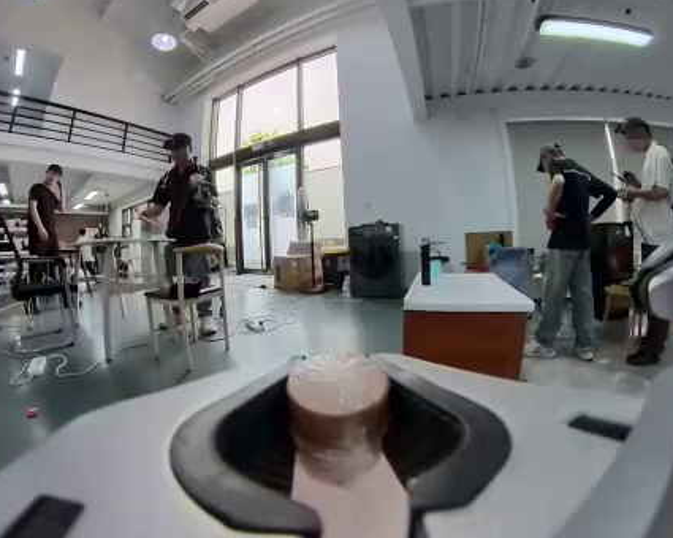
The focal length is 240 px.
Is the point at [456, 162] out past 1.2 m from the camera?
Yes
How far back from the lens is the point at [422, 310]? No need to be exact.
About 0.8 m
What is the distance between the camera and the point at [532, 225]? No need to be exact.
About 2.7 m
